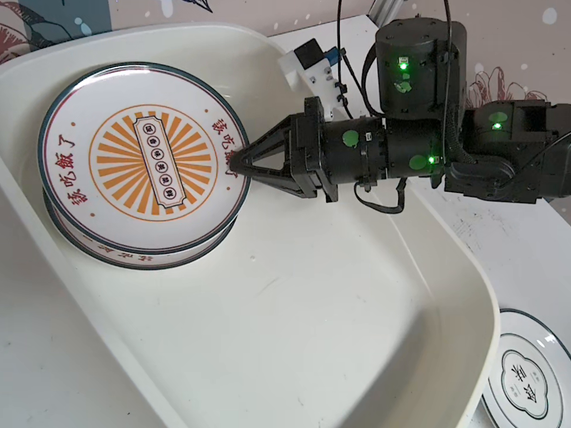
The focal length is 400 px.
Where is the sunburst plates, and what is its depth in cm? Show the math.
Pixel: (147, 157)
Endpoints: (138, 63), (147, 268)
Apparent size = √((147 - 138)² + (268 - 63)²) = 205 px
Physical size ≈ 21.1 cm
Depth = focal length · physical size / apparent size = 400 · 21.1 / 205 = 41.2 cm
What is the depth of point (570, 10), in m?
0.643
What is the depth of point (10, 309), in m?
0.322
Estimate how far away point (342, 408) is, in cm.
38.7
